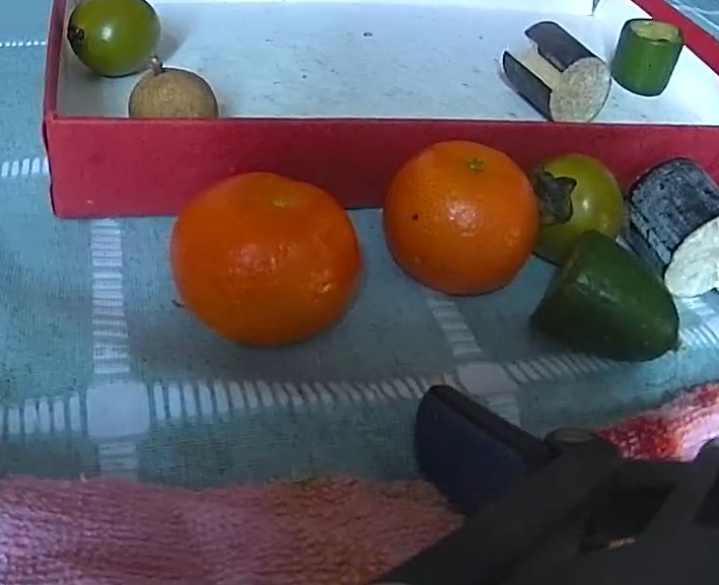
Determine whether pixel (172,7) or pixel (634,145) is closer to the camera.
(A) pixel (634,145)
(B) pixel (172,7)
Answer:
A
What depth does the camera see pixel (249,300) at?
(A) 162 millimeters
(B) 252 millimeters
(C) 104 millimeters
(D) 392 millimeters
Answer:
A
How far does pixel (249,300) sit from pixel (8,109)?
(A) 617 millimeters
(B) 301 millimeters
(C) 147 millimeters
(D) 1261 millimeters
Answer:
C
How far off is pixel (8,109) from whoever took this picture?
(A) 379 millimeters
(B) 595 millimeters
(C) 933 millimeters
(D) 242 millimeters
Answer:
D
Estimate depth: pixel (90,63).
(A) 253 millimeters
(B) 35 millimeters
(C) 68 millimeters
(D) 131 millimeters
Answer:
A
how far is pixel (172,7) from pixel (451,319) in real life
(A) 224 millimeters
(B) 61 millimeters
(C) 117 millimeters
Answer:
A
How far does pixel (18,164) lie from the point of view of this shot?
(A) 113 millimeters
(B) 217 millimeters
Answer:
B
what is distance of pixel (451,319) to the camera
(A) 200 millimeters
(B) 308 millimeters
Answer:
A
